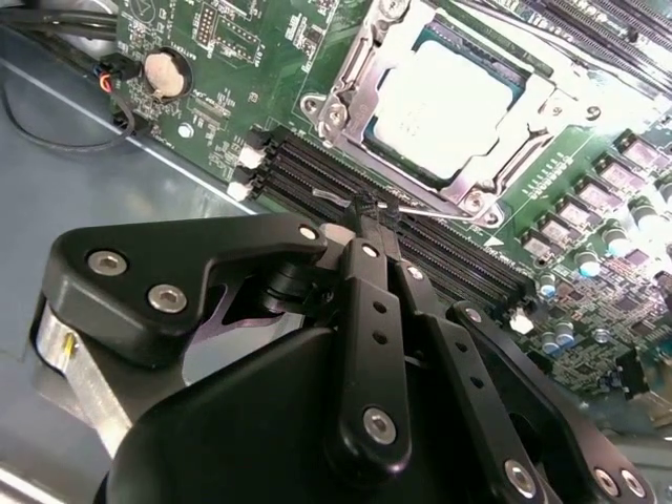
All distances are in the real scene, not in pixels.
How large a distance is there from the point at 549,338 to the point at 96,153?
24.0 cm

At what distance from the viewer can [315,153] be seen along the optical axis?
0.628ft

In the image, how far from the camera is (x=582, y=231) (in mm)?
175

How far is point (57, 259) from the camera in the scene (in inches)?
2.65

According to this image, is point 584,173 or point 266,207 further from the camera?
point 266,207

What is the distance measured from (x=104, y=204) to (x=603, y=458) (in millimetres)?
193

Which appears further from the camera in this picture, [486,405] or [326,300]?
[326,300]

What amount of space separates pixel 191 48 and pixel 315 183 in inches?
3.17

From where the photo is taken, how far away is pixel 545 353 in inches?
8.65

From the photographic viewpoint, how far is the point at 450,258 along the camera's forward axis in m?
0.203

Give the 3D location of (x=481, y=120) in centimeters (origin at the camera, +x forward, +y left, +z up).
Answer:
(15.6, -5.5, 4.9)

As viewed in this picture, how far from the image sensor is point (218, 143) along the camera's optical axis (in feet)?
0.679

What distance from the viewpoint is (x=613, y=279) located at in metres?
0.184

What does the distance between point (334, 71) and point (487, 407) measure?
0.462 ft

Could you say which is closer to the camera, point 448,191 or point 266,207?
point 448,191

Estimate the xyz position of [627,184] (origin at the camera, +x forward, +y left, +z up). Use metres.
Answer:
(0.155, -0.110, 0.025)

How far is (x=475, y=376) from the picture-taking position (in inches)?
3.30
